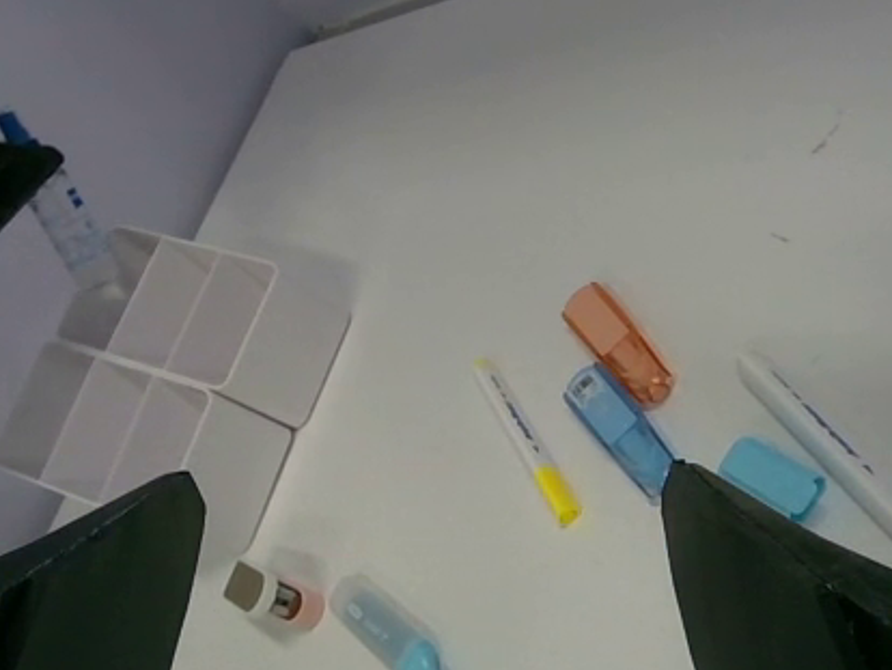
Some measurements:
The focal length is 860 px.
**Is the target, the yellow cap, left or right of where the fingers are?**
For the yellow cap, it's right.

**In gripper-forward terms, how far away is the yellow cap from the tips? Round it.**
About 0.14 m.

